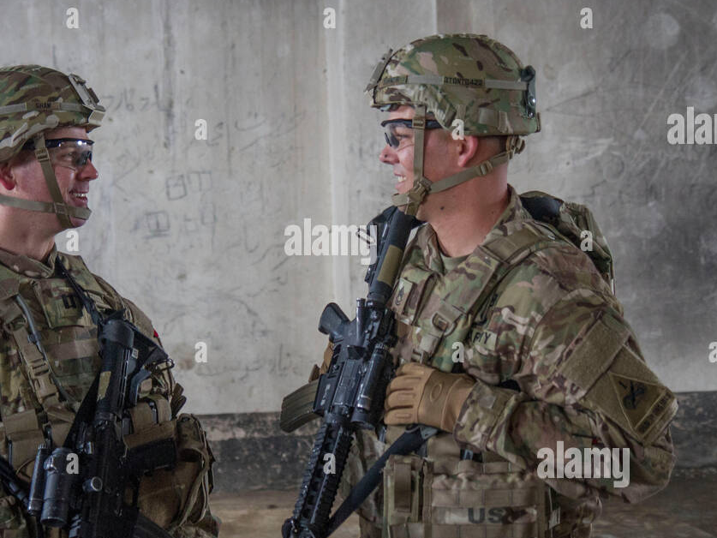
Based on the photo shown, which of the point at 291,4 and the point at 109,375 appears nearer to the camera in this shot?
the point at 109,375

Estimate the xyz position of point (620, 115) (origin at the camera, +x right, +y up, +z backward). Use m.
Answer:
(1.67, 0.98, -6.64)

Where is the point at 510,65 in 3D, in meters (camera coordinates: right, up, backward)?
(0.39, 0.52, -2.64)

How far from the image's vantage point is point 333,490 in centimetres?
255

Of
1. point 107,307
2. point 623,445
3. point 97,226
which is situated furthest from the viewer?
point 97,226

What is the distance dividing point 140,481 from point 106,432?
30 centimetres

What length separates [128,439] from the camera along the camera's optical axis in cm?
260

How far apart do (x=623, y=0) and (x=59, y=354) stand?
5103 millimetres

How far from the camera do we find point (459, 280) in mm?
2533

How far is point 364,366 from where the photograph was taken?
2.56m

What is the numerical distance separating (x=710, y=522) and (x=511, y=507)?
3.70m

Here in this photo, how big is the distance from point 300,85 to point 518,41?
1.41 m

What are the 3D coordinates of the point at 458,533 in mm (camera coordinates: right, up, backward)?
(231, -610, -2379)

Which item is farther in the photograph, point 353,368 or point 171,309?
point 171,309

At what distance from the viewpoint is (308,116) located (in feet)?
21.5

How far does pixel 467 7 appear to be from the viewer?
21.5 feet

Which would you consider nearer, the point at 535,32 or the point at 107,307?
the point at 107,307

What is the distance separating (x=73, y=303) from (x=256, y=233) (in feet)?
12.6

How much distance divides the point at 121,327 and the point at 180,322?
3868 mm

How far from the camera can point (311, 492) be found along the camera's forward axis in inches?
100

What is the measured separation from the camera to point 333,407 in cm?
258

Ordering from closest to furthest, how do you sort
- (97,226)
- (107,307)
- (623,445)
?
(623,445)
(107,307)
(97,226)

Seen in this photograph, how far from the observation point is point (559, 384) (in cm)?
232
